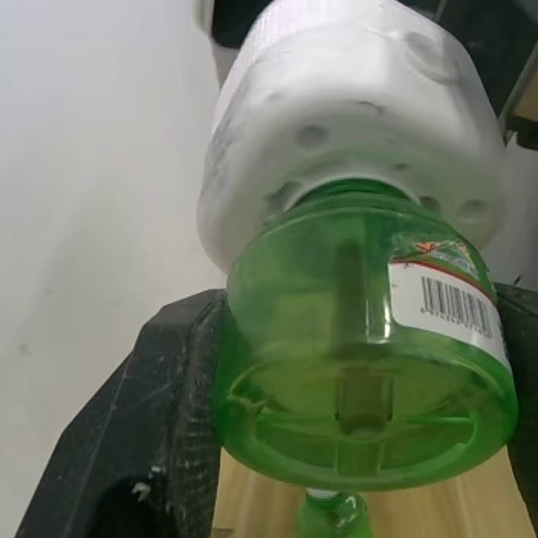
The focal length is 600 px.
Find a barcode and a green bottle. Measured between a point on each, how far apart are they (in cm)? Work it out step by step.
Barcode: pixel (447, 301), depth ≈ 7.7 cm
Green bottle: pixel (364, 378), depth ≈ 7.4 cm
Difference across the image ≈ 1.4 cm
Depth difference = 7.7 − 7.4 = 0.3 cm
Straight-line distance = √(difference across the image² + depth difference²) = √(1.4² + 0.3²) = 1.4 cm
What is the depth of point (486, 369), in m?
0.073
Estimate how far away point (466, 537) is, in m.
0.350
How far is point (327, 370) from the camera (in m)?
0.073
